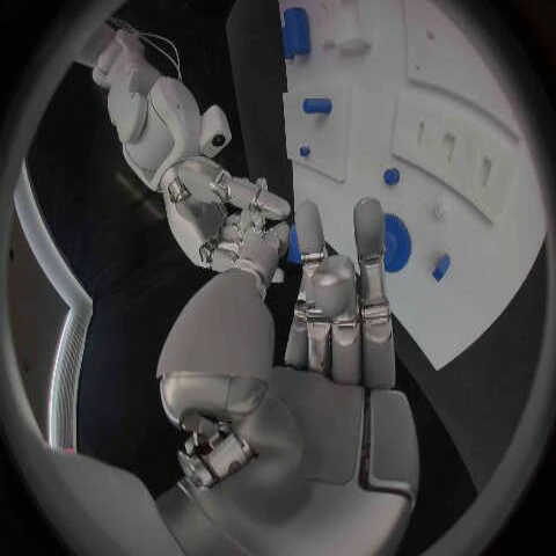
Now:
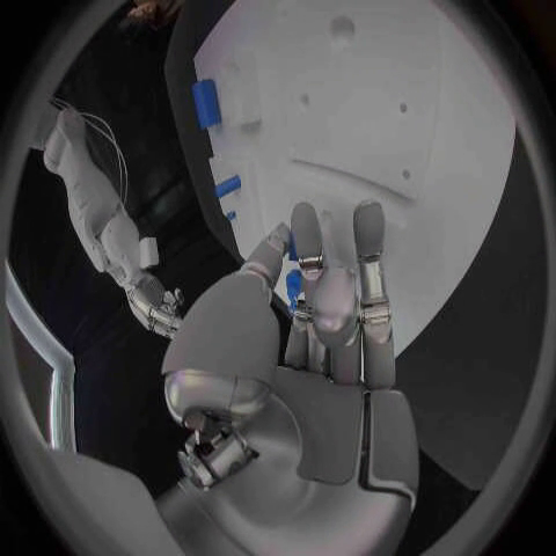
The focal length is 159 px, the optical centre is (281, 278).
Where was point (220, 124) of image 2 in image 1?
[308, 54]
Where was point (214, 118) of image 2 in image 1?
[304, 47]
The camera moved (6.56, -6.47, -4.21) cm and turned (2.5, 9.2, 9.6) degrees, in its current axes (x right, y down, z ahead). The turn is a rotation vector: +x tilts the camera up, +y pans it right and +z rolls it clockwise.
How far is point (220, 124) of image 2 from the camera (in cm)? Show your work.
In image 1: (308, 54)
Lens distortion: too large to triangulate
Estimated depth ≈ 19.3 cm
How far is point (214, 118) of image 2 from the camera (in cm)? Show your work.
In image 1: (304, 47)
Lens distortion: too large to triangulate
Estimated depth ≈ 17.5 cm
